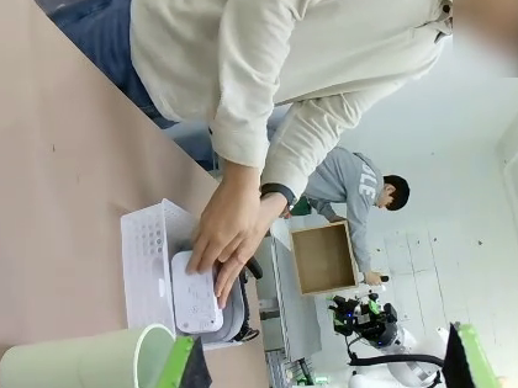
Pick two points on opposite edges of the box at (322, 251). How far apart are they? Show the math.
Actual size ~ 34.4 cm
Opposite edges: (318, 228), (330, 291)
Apparent size = sqrt((330 - 318)**2 + (291 - 228)**2) = 64 px
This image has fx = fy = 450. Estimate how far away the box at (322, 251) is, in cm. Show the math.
Distance from the camera = focal length * actual size / apparent size = 450 * 34.4 / 64 = 241.9 cm
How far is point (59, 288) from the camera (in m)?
0.44
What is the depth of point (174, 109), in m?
0.82
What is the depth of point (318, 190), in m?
2.43
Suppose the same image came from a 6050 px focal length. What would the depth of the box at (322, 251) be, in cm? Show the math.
Distance from the camera = focal length * actual size / apparent size = 6050 * 34.4 / 64 = 3251.9 cm
